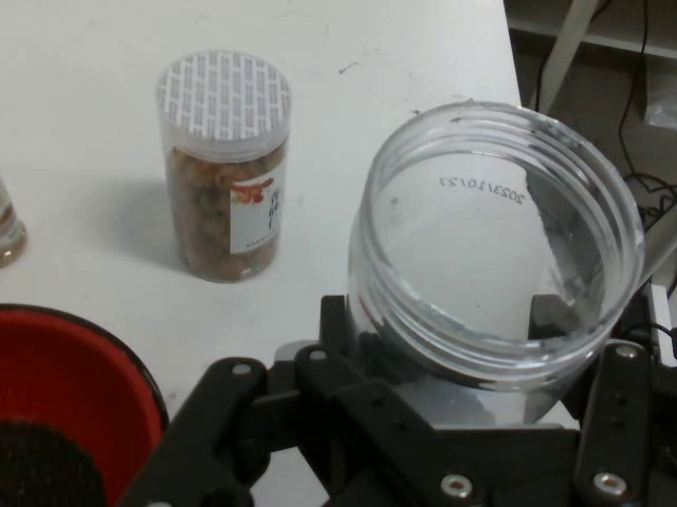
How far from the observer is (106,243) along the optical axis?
1.272ft

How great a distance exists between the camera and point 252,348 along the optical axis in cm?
35.8

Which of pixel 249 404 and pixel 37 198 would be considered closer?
pixel 249 404

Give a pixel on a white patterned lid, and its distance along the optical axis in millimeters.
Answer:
[224,97], 303 millimeters

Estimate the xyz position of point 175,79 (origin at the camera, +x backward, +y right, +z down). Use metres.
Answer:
(-0.305, -0.078, -0.082)

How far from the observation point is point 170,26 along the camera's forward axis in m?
0.519

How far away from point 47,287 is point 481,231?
0.275 m

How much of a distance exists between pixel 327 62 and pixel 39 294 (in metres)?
0.284

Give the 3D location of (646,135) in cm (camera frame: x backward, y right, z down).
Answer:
(-137.7, 65.5, -25.0)

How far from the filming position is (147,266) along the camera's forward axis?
1.253ft

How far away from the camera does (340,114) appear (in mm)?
483

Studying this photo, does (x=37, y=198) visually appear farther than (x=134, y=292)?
Yes

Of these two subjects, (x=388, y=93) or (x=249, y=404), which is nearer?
(x=249, y=404)

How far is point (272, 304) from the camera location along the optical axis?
37.7 centimetres

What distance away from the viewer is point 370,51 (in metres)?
0.535

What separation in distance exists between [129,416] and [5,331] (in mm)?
68

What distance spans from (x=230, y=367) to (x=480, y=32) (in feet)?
1.656

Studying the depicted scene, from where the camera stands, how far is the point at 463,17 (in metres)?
0.580

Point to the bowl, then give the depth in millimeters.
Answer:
[74, 381], 298 millimeters
